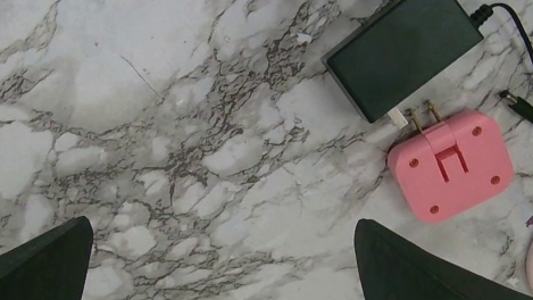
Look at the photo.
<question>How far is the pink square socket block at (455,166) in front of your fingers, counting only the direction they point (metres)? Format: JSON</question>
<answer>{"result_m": 0.092}</answer>
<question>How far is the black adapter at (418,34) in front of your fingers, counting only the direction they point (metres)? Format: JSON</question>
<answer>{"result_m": 0.124}</answer>
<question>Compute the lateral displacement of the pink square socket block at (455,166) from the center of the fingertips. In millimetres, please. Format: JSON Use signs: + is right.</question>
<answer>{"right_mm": 135}</answer>
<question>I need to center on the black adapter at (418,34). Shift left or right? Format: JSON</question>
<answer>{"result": "right"}</answer>
